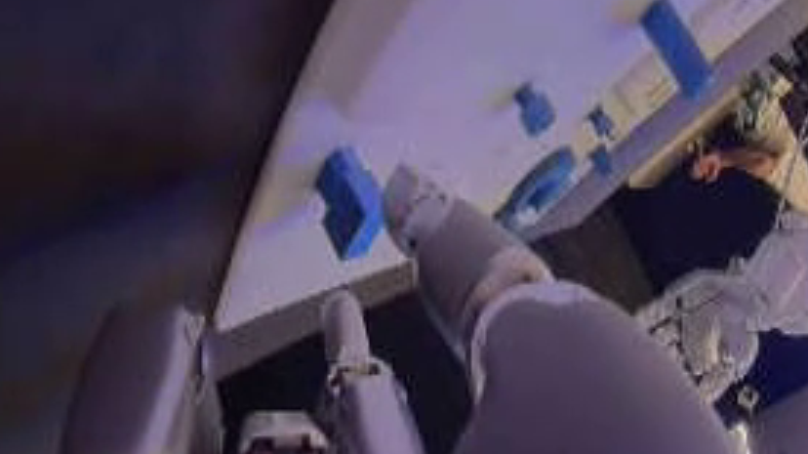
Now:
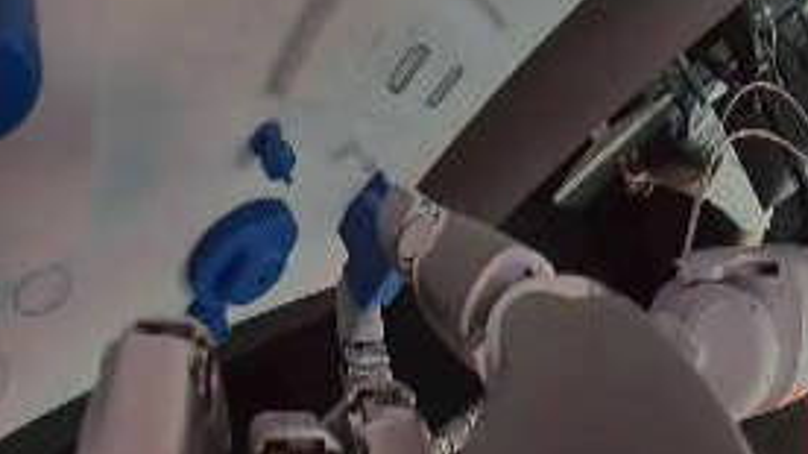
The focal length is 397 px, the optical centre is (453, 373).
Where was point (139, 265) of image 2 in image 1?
[516, 168]
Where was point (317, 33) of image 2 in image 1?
[649, 68]
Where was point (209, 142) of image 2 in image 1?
[586, 107]
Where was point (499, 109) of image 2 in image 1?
[661, 109]
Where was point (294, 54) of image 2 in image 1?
[634, 74]
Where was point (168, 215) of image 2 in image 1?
[547, 142]
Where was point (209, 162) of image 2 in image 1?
[577, 118]
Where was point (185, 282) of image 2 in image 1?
[510, 190]
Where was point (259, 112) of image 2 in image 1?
[604, 98]
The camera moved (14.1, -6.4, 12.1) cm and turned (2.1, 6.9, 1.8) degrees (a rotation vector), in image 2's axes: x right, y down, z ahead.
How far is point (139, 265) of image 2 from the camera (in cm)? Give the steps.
In image 1: (516, 168)
Lens distortion: too large to triangulate
Depth by eye ~ 13.4 cm
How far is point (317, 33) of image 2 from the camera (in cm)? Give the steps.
In image 1: (649, 68)
Lens distortion: too large to triangulate
Depth by eye ~ 10.9 cm
